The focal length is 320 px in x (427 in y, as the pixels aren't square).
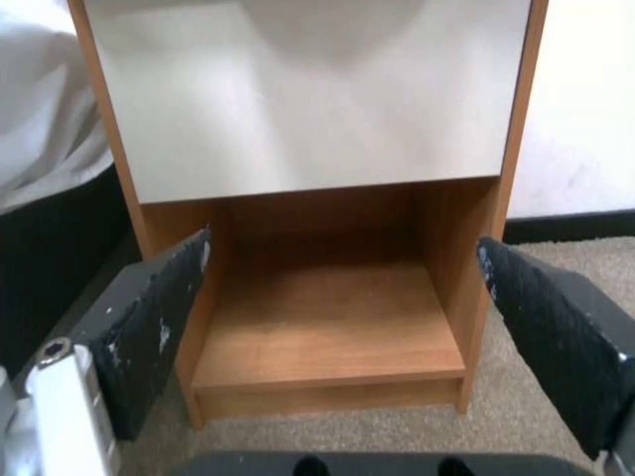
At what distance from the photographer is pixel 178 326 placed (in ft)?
0.328

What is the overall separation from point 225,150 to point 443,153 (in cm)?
20.0

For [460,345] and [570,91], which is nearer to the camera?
[460,345]

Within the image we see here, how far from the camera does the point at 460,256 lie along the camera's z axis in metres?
0.430

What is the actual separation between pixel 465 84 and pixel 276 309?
1.249 feet

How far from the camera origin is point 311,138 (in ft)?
0.938

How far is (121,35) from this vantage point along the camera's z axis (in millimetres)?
256

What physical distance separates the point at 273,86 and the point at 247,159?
55 millimetres

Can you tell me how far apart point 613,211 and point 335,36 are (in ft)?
2.552

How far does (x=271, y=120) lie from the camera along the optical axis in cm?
27.9

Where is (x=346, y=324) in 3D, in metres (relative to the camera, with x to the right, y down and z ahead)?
(0.044, 0.103, 0.506)

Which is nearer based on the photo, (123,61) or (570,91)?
(123,61)

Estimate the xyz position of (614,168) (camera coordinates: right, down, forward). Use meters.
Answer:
(0.615, -0.106, 0.659)

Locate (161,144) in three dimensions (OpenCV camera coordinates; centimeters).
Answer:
(-14.0, -6.2, 28.7)

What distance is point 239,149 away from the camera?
289mm

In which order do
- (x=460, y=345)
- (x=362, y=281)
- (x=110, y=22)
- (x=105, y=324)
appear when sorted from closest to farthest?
(x=105, y=324)
(x=110, y=22)
(x=460, y=345)
(x=362, y=281)

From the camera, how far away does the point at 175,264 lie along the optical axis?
0.100m

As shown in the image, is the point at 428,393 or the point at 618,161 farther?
the point at 618,161

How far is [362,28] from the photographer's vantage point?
0.834 feet

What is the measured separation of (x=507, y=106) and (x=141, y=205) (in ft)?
1.163

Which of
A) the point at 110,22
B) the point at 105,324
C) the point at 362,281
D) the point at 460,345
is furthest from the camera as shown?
the point at 362,281

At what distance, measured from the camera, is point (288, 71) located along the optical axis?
0.264 metres

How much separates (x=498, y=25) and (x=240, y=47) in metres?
0.210
